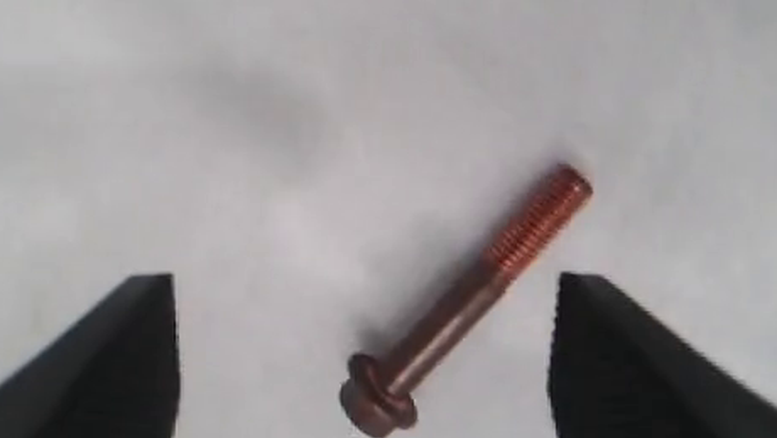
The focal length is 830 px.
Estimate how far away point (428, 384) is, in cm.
19.4
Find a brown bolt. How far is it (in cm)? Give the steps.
Location: (375, 398)
Edge pixels: (356, 424), (554, 169)
Span in pixels = sqrt((554 - 356)**2 + (424 - 169)**2) = 323 px
Real span ~ 7.3 cm
Distance from the camera = focal length * real span / span in pixels = 830 * 7.3 / 323 = 18.8 cm
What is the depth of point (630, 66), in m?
0.173
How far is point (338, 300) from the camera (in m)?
0.195
